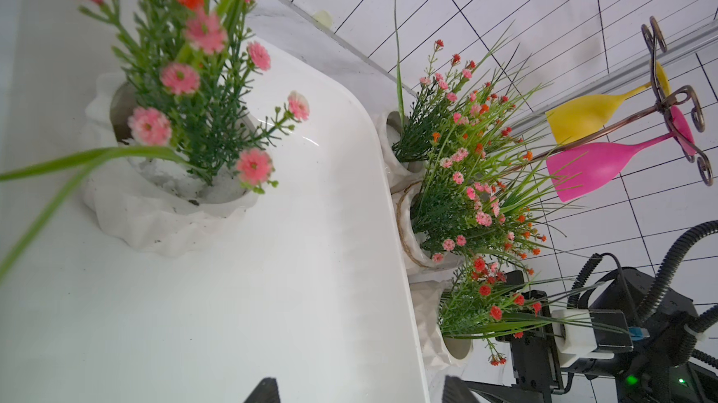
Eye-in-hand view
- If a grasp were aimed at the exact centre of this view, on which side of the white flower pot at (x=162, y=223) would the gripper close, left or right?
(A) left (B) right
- B
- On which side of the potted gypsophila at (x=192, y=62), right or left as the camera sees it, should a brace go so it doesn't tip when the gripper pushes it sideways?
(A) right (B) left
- B
